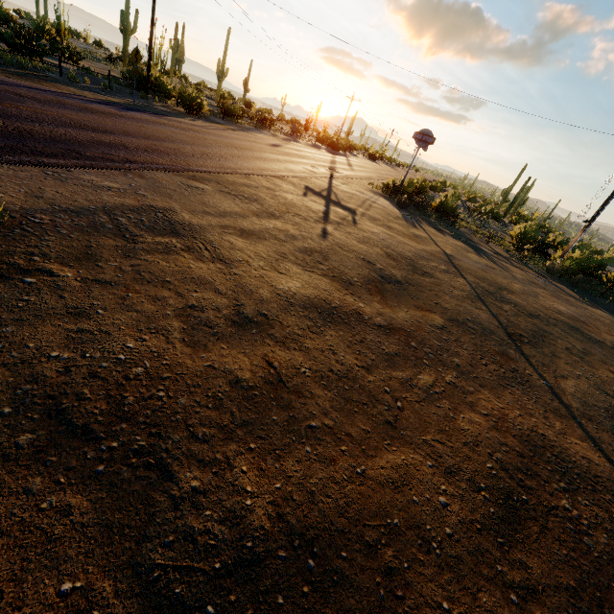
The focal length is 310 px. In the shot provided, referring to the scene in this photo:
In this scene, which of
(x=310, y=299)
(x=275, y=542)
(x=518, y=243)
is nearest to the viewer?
(x=275, y=542)

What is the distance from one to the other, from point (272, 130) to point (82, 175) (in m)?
34.6

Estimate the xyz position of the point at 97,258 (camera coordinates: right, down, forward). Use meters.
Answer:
(-2.88, -0.67, 4.21)

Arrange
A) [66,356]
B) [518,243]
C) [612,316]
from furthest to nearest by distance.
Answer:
[518,243], [612,316], [66,356]

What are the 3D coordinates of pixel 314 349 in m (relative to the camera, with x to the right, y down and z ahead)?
(0.10, 0.62, 4.43)

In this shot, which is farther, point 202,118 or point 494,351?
point 202,118

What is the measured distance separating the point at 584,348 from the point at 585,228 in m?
14.8

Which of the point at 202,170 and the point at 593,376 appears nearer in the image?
the point at 593,376

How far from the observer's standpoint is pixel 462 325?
24.4 ft

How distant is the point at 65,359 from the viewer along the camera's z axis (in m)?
2.82

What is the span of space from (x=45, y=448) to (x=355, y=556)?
98.7 inches

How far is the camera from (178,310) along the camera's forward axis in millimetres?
3932

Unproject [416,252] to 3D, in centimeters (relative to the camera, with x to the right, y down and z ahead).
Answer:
(404, -199, 1130)

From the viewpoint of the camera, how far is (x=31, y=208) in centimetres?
457

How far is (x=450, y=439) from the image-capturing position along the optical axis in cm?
403

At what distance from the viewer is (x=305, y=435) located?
10.5 feet

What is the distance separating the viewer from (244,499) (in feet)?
8.00

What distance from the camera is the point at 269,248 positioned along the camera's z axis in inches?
261

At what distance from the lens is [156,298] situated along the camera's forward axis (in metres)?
3.97

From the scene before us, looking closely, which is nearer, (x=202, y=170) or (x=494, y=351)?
(x=494, y=351)

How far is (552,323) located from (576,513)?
8.10 m

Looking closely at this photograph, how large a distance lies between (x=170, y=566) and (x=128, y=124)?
13961 millimetres

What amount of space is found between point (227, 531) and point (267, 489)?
43 cm
